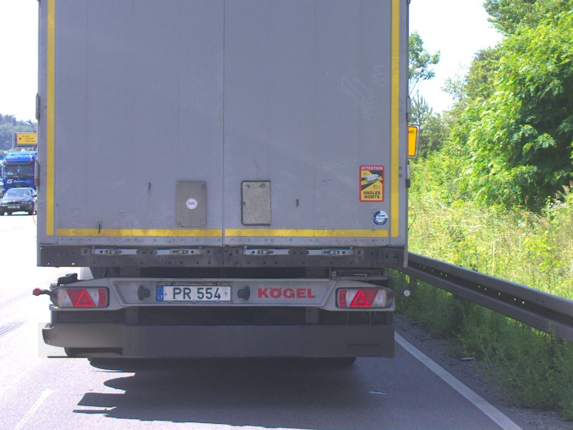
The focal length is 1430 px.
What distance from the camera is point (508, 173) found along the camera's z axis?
34.0 meters

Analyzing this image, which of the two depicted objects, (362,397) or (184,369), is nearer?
(362,397)

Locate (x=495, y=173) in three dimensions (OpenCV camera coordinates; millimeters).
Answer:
(4965, -989, 34091)

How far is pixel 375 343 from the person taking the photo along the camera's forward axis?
9.80 meters

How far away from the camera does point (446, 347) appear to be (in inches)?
577

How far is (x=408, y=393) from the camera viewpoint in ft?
33.8

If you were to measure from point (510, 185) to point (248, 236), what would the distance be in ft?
65.9

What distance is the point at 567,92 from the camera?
28599 mm

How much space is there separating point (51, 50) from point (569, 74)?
2089cm

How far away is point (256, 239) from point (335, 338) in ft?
2.86

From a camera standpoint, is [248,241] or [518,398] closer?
[248,241]

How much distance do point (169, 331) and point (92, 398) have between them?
0.99 metres

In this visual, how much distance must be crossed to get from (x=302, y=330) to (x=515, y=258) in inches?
556

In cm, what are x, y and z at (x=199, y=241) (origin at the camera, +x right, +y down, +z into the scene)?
(-58, 18, 961)

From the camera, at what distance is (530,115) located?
95.9ft

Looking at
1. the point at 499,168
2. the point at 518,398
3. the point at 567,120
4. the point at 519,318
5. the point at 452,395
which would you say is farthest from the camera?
the point at 499,168

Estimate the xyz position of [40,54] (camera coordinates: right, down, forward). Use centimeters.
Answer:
(-165, -107, 956)

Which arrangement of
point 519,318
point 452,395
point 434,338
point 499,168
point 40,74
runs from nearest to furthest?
point 40,74
point 452,395
point 519,318
point 434,338
point 499,168

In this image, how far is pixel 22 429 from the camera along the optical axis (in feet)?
30.2

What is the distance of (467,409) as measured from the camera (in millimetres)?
10230

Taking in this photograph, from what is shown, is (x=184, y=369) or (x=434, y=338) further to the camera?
(x=434, y=338)

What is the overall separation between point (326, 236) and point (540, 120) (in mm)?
20249

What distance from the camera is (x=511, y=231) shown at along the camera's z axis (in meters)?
28.4
